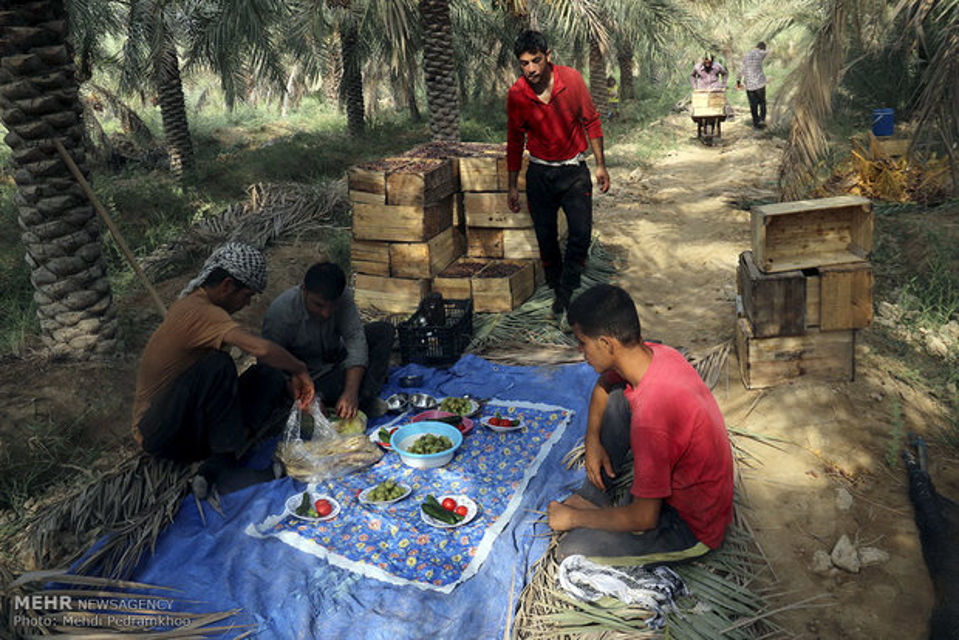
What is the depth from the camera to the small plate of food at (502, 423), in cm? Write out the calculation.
Opposite edges: (480, 421), (523, 427)
True span across the line of sight ≈ 27.3 cm
Span in pixels = √((523 - 480)² + (427 - 421)²) = 43 px
Focal length ≈ 700 px
Distance = focal length × true span / span in pixels = 700 × 27.3 / 43 = 444.4 cm
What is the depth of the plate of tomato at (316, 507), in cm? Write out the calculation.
Opposite edges: (285, 505), (340, 508)
True span across the line of sight ≈ 28.1 cm
Span in pixels = √((340 - 285)² + (508 - 505)²) = 55 px
Distance = focal length × true span / span in pixels = 700 × 28.1 / 55 = 357.6 cm
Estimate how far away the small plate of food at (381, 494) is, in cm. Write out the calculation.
Opposite edges: (360, 503), (408, 484)
True span across the line of sight ≈ 26.6 cm
Span in pixels = √((408 - 360)² + (503 - 484)²) = 52 px
Distance = focal length × true span / span in pixels = 700 × 26.6 / 52 = 358.1 cm
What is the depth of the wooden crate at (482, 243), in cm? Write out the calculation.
Opposite edges: (466, 243), (504, 243)
True span across the line of sight ≈ 36.7 cm
Span in pixels = 504 - 466 = 38 px
Distance = focal length × true span / span in pixels = 700 × 36.7 / 38 = 676.1 cm
